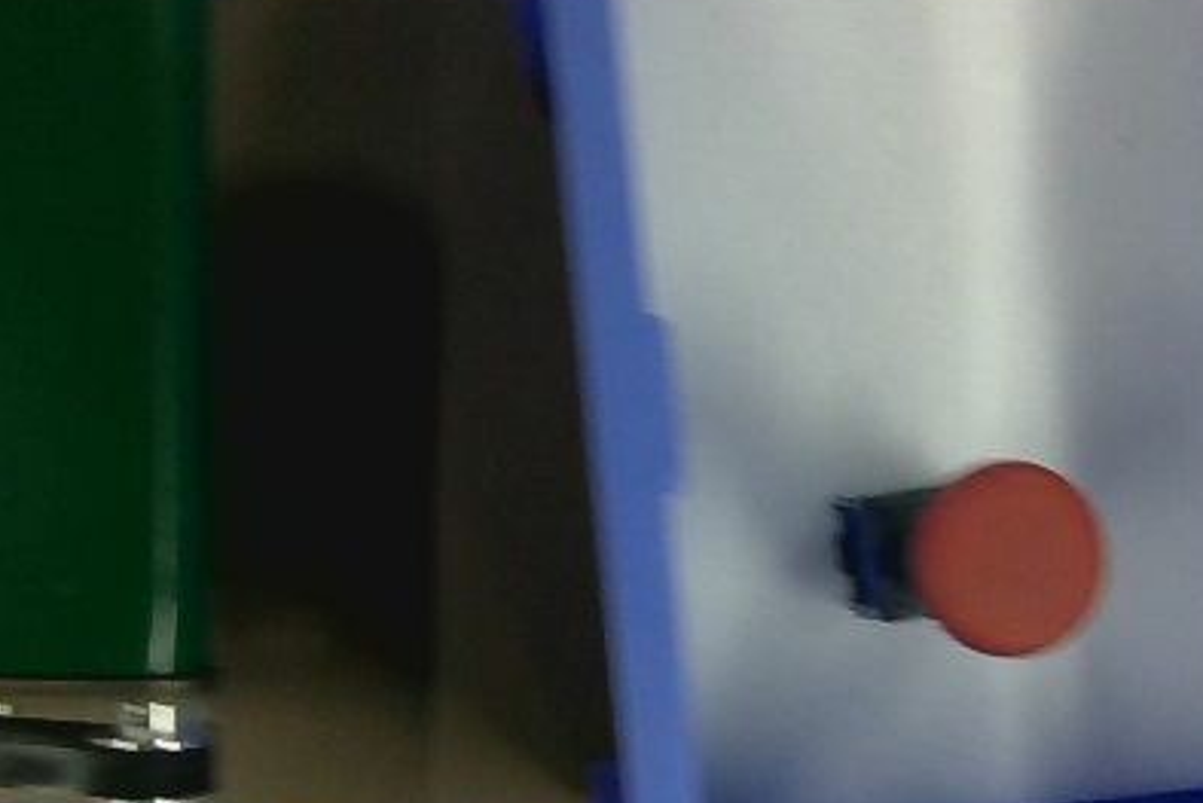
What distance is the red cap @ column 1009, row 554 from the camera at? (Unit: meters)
Maybe 0.302 meters.

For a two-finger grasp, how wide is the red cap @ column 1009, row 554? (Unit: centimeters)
My estimate is 4.1 centimeters.

